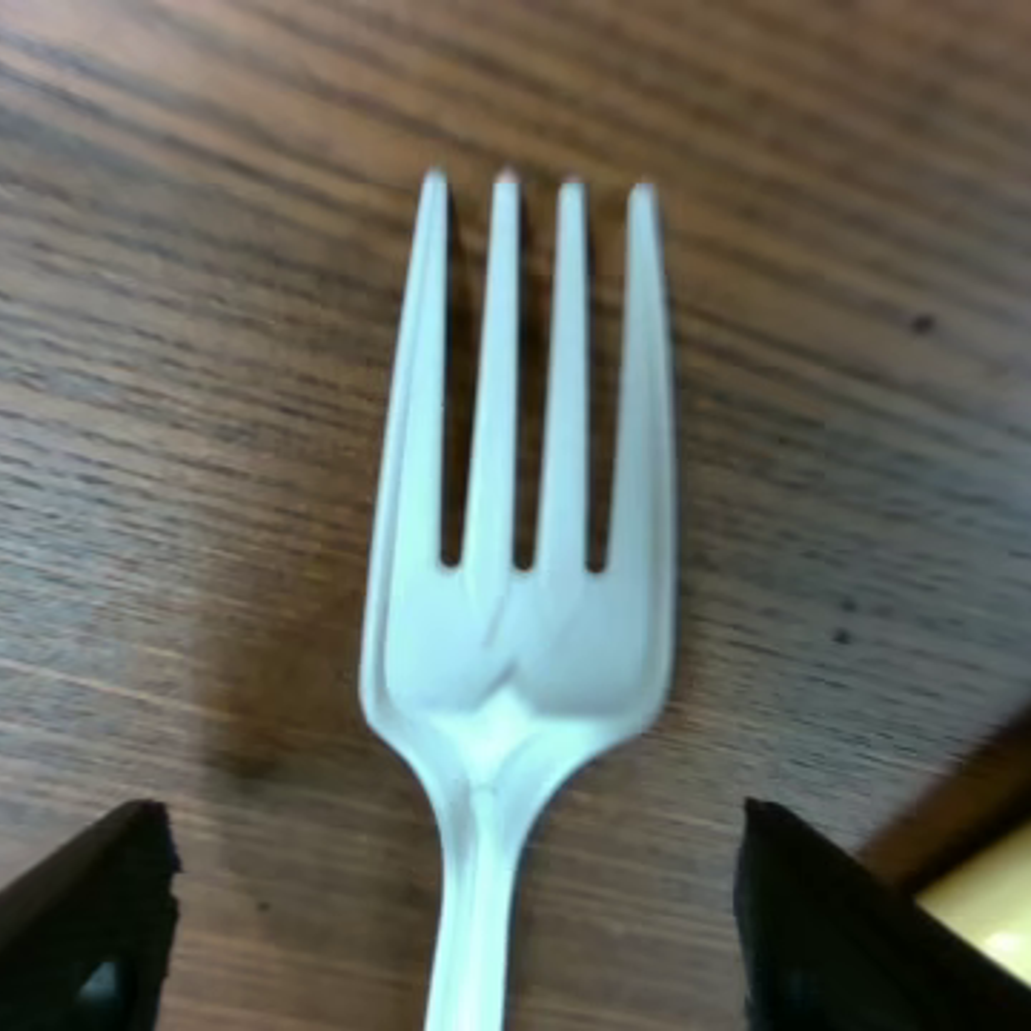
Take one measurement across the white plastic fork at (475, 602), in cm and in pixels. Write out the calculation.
Physical size ≈ 3.3 cm
Edges: (368, 596), (674, 615)
Apparent size = sqrt((674 - 368)^2 + (615 - 596)^2) = 307 px
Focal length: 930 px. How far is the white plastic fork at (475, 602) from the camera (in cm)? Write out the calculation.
Distance from the camera = focal length * physical size / apparent size = 930 * 3.3 / 307 = 10.0 cm
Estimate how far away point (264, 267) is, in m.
0.087
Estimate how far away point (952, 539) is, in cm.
10.0
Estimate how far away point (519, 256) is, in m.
0.086
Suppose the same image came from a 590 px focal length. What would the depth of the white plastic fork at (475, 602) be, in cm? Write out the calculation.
Distance from the camera = focal length * physical size / apparent size = 590 * 3.3 / 307 = 6.3 cm
